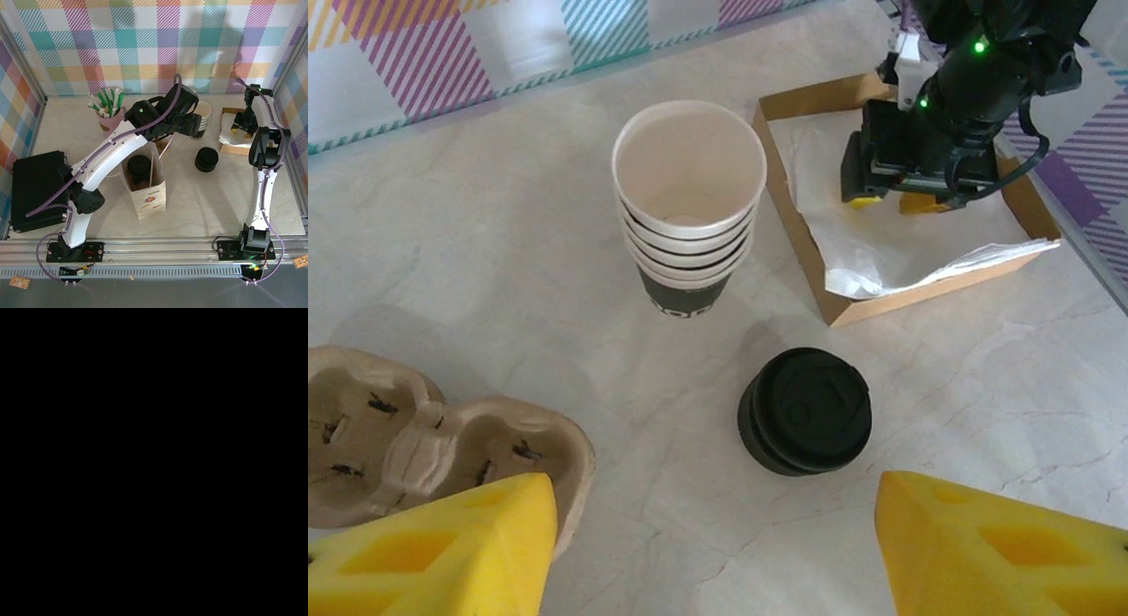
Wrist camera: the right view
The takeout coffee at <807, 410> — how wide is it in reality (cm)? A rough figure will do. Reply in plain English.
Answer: Edge to edge, the takeout coffee at <807, 410> spans 10 cm.
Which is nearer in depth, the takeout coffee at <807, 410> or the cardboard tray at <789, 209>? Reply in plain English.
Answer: Comparing how far the takeout coffee at <807, 410> and the cardboard tray at <789, 209> are from the camera, the nearer is the takeout coffee.
